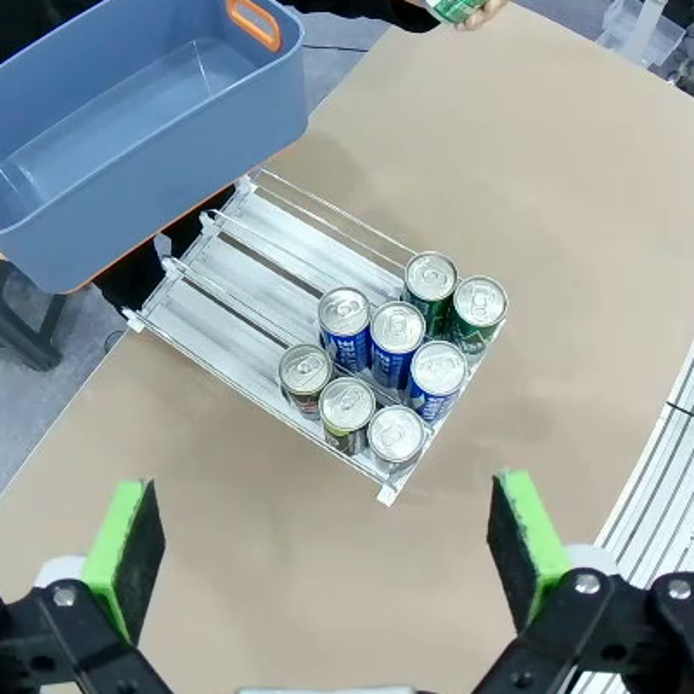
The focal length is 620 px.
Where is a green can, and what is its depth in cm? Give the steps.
Pixel: (480, 307)
Endpoints: (450, 310), (503, 321)
Size in pixels = √((503 - 450)² + (321 - 310)²) = 54 px
Real size ≈ 5.2 cm
Distance from the camera = focal length × real size / size in pixels = 620 × 5.2 / 54 = 59.7 cm
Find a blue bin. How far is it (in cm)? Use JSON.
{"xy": [168, 90], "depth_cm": 54.7}
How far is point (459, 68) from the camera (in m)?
0.867
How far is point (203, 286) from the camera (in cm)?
75.3
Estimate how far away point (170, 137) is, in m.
0.414
